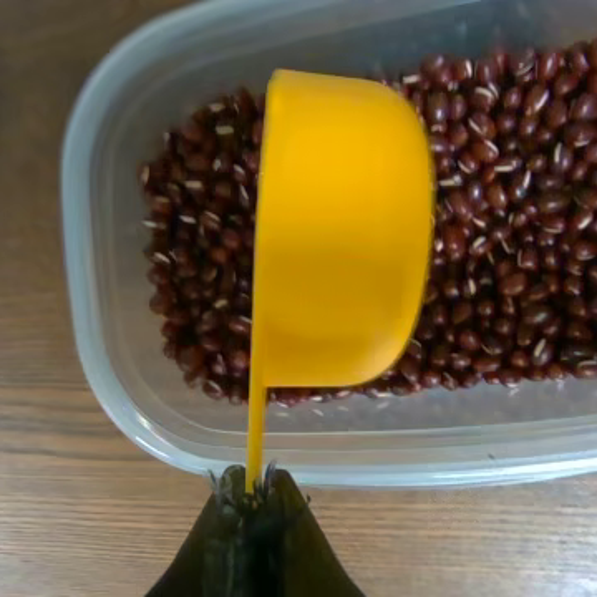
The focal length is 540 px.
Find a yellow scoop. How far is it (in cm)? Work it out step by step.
Pixel: (347, 168)
Opposite edges: (254, 279), (421, 291)
Span in pixels = sqrt((421 - 254)^2 + (291 - 279)^2) = 167 px
True span: about 3.2 cm
Depth = focal length * true span / span in pixels = 540 * 3.2 / 167 = 10.3 cm
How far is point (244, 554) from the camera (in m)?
0.071
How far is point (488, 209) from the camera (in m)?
0.157
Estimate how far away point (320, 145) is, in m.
0.098
